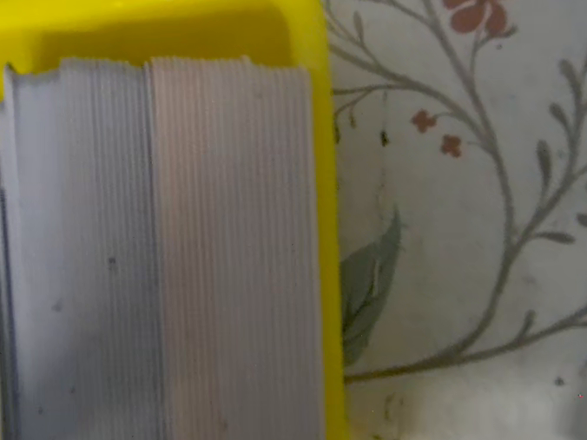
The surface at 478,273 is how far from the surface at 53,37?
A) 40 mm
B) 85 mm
B)

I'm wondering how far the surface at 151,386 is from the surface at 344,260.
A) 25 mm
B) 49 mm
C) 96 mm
B)

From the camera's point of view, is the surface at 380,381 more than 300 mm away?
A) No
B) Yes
A)

